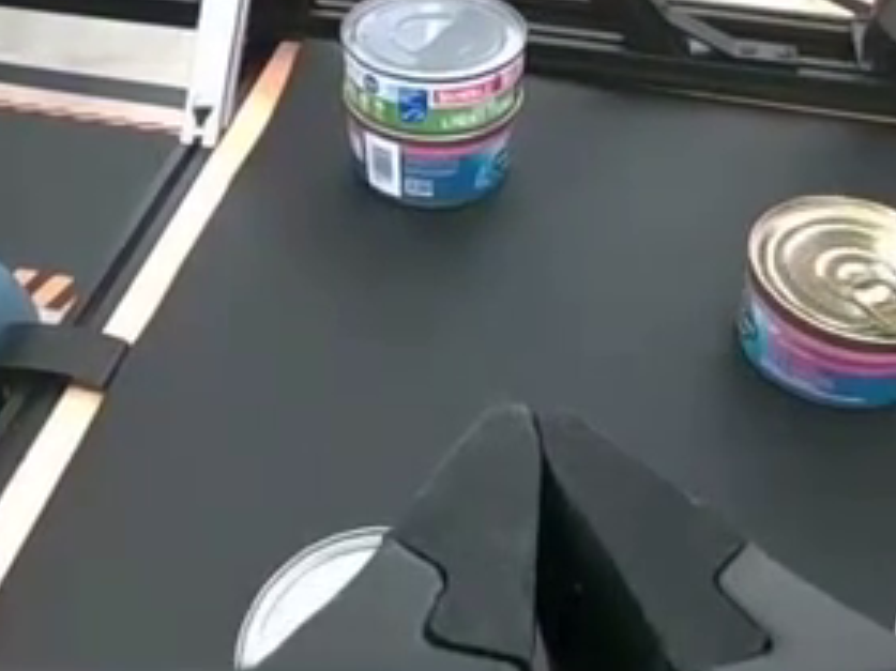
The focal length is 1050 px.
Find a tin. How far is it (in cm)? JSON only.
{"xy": [843, 332], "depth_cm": 39.4}
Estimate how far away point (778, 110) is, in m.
0.573
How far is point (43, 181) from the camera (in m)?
1.809
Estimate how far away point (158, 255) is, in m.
0.478
